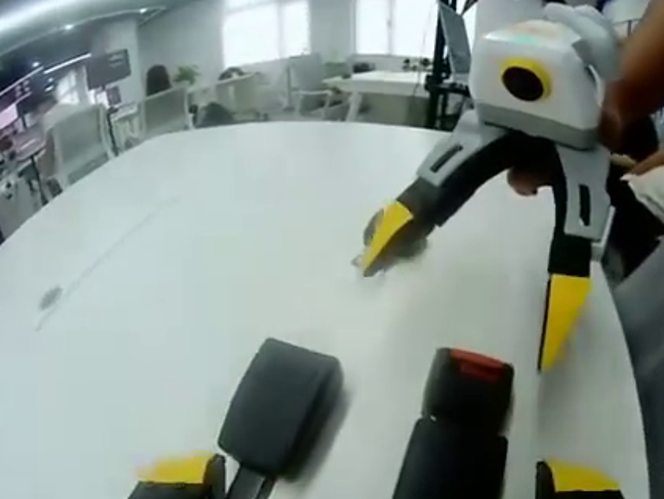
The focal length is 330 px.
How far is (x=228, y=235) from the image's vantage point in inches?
14.51

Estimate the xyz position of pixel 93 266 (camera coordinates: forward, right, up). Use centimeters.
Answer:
(35.2, -31.0, -0.8)

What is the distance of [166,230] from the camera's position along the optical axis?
0.40m

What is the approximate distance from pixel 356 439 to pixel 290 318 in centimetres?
11.1

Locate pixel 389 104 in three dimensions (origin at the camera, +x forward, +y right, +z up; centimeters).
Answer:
(249.6, 42.7, 118.6)

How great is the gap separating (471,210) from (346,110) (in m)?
2.40

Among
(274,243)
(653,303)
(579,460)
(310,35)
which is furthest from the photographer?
(310,35)

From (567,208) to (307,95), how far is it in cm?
289.5

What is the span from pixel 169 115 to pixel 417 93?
78.77 inches

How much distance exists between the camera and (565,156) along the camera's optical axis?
0.15m

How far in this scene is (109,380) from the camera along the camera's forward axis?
0.687ft

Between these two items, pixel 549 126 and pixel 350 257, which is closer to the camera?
pixel 549 126

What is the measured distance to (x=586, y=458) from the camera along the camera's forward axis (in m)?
0.13

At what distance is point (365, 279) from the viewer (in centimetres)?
28.4

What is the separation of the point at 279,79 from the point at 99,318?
458.3 centimetres

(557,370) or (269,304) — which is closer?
(557,370)

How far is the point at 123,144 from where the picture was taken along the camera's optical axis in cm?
313.6

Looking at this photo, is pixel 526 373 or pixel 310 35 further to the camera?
pixel 310 35

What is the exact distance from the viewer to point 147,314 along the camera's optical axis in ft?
0.89

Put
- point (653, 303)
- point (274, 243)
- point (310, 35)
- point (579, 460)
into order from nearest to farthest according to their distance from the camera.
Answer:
point (579, 460)
point (653, 303)
point (274, 243)
point (310, 35)

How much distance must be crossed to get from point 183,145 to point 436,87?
74.7 cm

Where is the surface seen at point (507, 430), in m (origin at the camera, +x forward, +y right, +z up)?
(0.158, 0.104, -0.107)

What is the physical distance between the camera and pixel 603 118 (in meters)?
0.14
